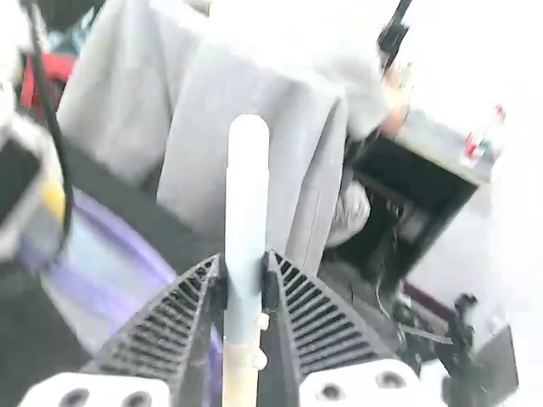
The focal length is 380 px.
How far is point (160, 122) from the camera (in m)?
0.65
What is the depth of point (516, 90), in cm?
153.9
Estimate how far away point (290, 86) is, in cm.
58.2
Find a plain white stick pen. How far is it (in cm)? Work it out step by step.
Pixel: (248, 174)
Edges: (226, 260), (261, 261)
Apparent size = sqrt((261 - 226)^2 + (261 - 260)^2) = 35 px
True size ≈ 1.2 cm
Depth = focal length * true size / apparent size = 380 * 1.2 / 35 = 13.0 cm
